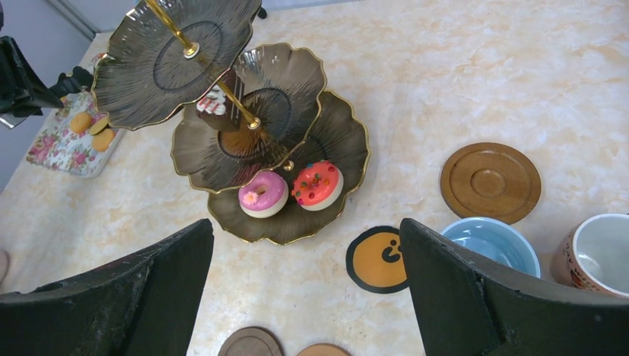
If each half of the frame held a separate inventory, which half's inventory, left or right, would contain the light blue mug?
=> right
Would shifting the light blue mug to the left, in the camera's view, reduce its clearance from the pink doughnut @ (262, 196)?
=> yes
